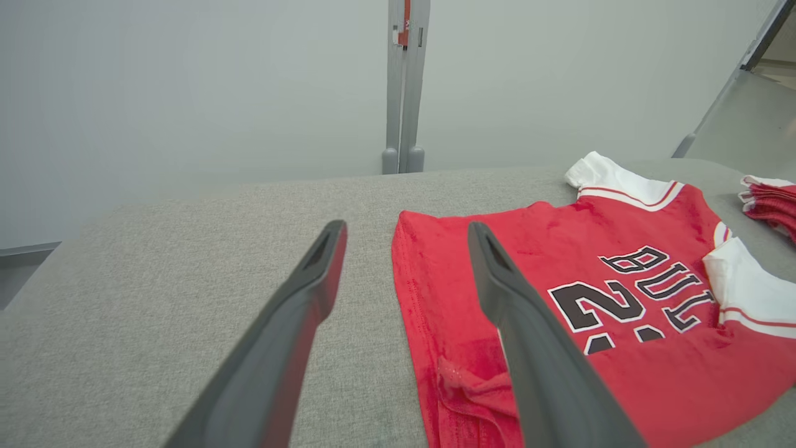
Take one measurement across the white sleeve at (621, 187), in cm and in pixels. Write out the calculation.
True span ~ 13.0 cm
Opposite edges: (570, 168), (666, 204)
Apparent span = sqrt((666 - 570)**2 + (204 - 168)**2) = 103 px
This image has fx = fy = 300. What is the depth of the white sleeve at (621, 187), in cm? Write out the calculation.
Distance from the camera = focal length * true span / apparent span = 300 * 13.0 / 103 = 37.9 cm
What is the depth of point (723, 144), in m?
1.03
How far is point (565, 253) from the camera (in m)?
0.32
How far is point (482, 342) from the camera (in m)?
0.24
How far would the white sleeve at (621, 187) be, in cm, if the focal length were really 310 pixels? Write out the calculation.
Distance from the camera = focal length * true span / apparent span = 310 * 13.0 / 103 = 39.1 cm
